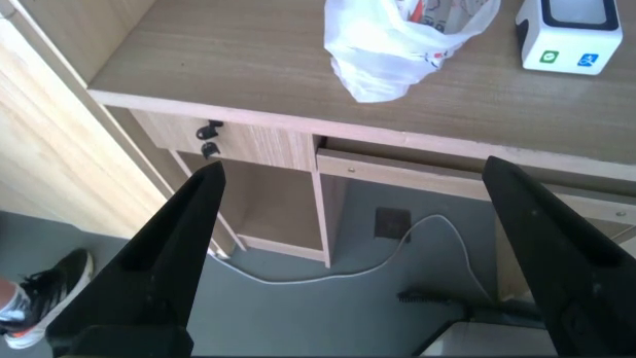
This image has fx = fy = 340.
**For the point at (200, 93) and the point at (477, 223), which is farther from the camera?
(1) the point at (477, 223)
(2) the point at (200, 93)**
(1)

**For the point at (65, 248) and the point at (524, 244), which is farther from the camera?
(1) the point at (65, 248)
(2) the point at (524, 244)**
(1)

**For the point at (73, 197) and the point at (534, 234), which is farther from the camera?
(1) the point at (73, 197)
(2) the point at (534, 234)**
(1)

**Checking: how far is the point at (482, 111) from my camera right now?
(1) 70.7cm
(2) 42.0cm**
(2)

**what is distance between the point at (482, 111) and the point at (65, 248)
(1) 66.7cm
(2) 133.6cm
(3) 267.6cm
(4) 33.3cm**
(2)

